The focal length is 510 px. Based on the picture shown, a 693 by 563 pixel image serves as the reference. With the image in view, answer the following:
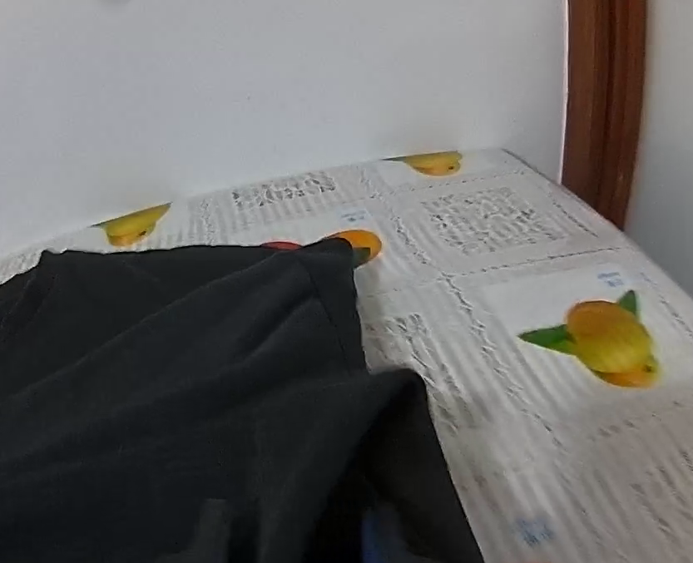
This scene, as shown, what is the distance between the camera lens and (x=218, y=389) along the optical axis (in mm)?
178

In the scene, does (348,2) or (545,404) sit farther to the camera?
(348,2)

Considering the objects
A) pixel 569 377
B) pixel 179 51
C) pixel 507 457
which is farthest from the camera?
pixel 179 51

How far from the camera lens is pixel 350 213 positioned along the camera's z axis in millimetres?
355

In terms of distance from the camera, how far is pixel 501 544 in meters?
0.160

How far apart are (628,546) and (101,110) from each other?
41.7cm

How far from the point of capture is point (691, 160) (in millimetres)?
363

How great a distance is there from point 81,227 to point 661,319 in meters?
0.421

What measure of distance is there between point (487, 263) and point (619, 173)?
242mm

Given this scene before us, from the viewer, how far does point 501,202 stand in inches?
14.07

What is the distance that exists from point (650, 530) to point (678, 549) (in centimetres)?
1.5

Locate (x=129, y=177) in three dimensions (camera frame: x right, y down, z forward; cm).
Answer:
(-16.9, -8.9, 38.3)

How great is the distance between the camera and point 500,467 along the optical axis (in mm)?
186

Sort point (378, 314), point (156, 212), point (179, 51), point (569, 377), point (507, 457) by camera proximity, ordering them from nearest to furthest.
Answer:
point (507, 457), point (569, 377), point (378, 314), point (179, 51), point (156, 212)

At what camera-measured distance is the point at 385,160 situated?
0.429 meters

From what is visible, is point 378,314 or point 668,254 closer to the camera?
point 378,314

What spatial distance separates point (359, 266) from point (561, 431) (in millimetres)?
150

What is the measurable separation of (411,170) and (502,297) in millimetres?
171

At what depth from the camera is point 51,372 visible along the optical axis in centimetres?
21.4

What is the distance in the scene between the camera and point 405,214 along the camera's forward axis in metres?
0.348

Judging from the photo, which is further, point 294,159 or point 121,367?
point 294,159

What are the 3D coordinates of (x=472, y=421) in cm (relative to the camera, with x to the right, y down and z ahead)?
(5.4, 5.7, 20.6)

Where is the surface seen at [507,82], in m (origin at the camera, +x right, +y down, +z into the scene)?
(0.141, -0.180, 0.419)
